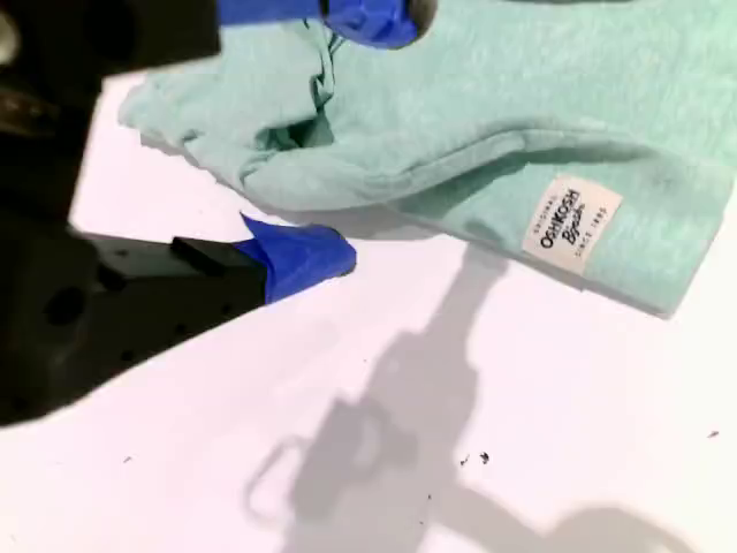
How far off is the surface at (343,312) from the surface at (236,524) (inches)?
Answer: My estimate is 4.0 inches.
How far off is the surface at (693,315) from the surface at (329,360) (inches)?
Answer: My estimate is 4.6 inches.
How far off is the surface at (541,459) from the surface at (339,301) (inches)?
Answer: My estimate is 3.5 inches.
